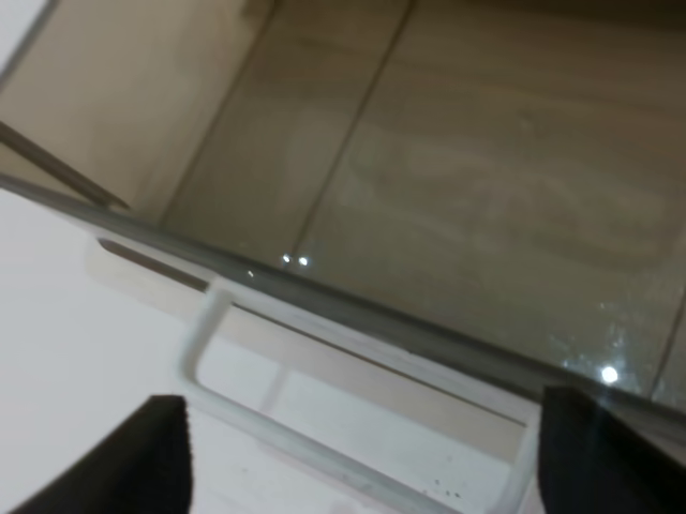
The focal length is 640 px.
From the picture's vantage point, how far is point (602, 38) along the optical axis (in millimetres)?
260

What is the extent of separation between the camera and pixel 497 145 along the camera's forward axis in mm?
260

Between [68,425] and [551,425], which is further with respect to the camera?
[68,425]

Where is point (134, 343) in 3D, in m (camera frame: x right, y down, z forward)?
(-0.089, 0.035, 0.280)

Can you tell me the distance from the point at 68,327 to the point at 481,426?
0.617ft

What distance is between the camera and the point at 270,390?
250 millimetres

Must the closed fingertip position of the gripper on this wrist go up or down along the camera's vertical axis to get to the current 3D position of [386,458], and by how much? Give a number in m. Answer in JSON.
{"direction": "down", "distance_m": 0.038}

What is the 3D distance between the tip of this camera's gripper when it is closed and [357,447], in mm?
117

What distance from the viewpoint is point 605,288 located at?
0.228 meters

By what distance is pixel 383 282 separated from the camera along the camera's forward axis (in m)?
0.256

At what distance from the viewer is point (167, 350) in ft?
0.896

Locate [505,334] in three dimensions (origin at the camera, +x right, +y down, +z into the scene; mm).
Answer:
(60, 26, 234)

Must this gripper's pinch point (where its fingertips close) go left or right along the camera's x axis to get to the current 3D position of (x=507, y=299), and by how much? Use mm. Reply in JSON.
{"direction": "right", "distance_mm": 57}

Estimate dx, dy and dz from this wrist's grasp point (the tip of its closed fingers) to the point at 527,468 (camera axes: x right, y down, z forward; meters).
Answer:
(0.055, 0.036, 0.088)

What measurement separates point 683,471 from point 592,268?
15.4 cm

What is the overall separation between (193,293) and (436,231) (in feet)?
0.353

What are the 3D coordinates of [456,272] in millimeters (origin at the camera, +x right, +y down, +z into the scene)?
(44, 4, 247)

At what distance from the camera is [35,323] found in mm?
300

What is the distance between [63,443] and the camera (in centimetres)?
27.2

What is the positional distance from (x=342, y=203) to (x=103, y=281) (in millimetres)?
117

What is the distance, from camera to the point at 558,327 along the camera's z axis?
22.9 cm

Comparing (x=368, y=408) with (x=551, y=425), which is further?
(x=368, y=408)

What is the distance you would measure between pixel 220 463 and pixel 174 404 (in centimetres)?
14.7

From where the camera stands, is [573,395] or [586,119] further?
[586,119]

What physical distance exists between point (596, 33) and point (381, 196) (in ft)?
0.353
